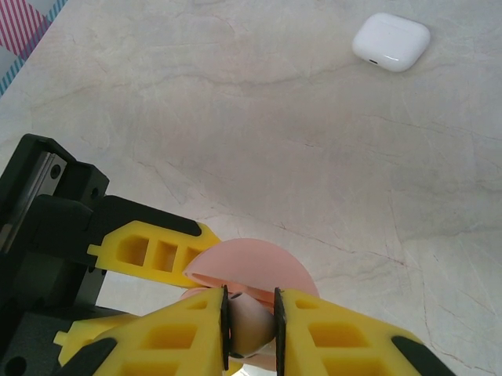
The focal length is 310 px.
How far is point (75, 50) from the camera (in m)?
0.467
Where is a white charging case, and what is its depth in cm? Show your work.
Position in the image: (391, 41)
Opposite edges: (360, 29), (421, 53)
Apparent size = √((421 - 360)² + (53 - 29)²) = 66 px
Physical size ≈ 5.8 cm
Distance = focal length · physical size / apparent size = 310 · 5.8 / 66 = 27.2 cm
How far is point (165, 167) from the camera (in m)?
0.341
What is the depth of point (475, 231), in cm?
22.2
